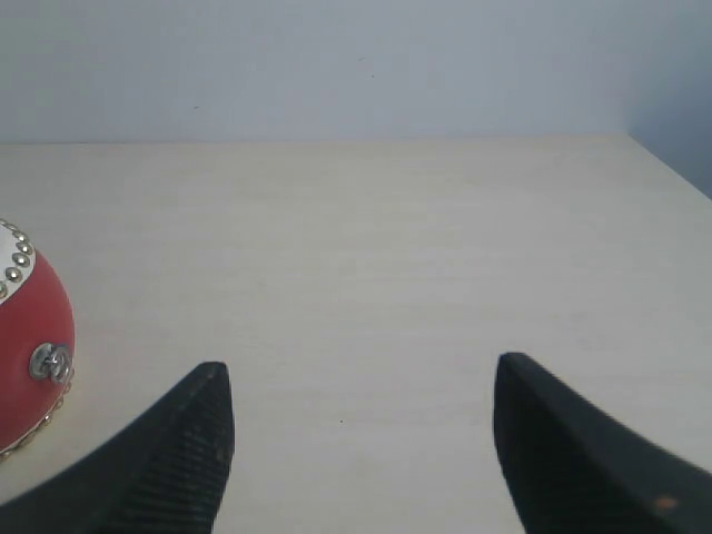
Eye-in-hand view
### How far into the scene is pixel (201, 347), counting from the camera? Roughly is fine.
~375 mm.

### I wonder if pixel (139, 150) is further away from the camera than pixel (513, 394). True or false?
True.

### How far does the camera sit from pixel (653, 114)? Roughly is fine.
~708 mm.

### How far is pixel (556, 40) located from pixel (653, 114)? Roughly is fine.
~175 mm.

### What depth would a depth sensor at the camera report for pixel (556, 40)? Roughly is fine.
~644 mm.

### What's the distance to pixel (690, 18) from the camera position? Roughly is fine.
~637 mm.

### How far off is pixel (653, 470) from pixel (139, 150)? Roughly is fine.
~643 mm.

